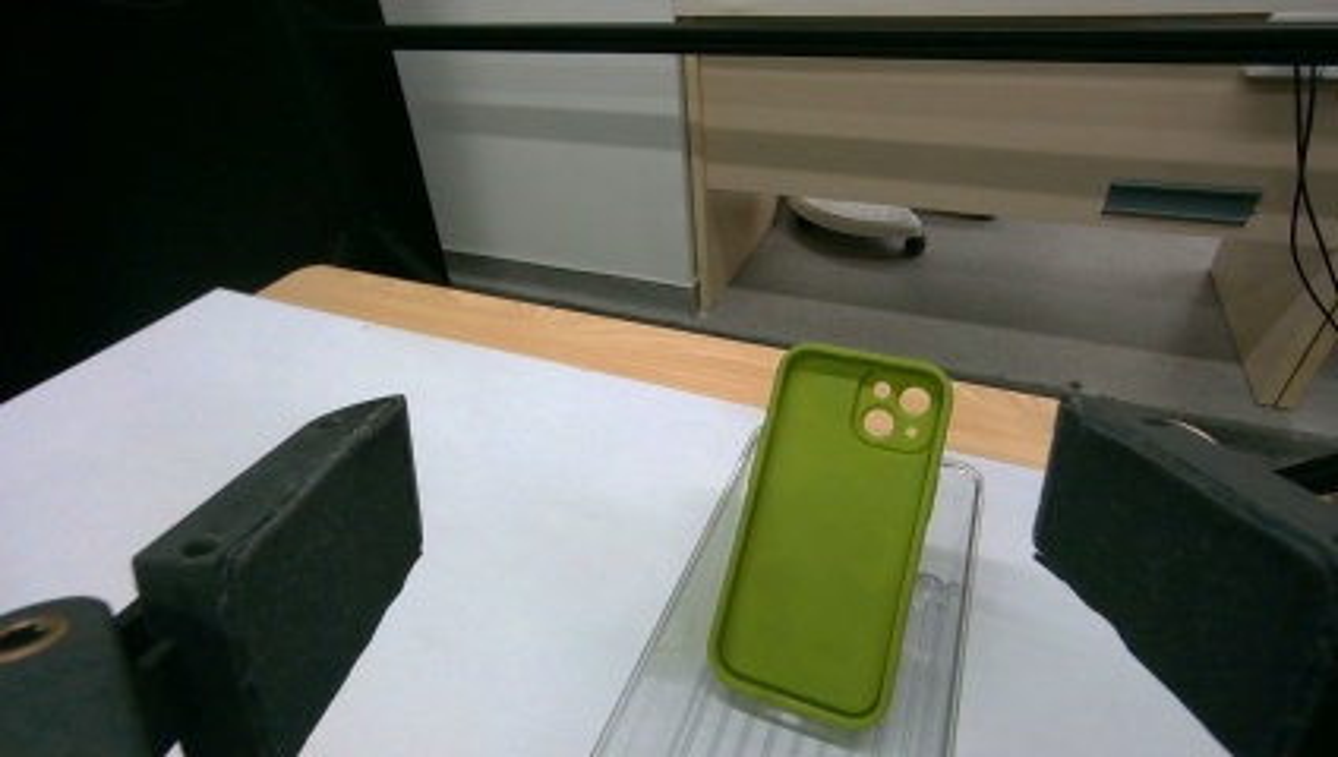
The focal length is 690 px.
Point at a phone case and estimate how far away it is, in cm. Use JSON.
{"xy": [825, 559], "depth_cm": 29.0}
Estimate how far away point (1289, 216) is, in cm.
112.0
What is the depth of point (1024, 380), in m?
1.444
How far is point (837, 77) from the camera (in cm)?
129.0
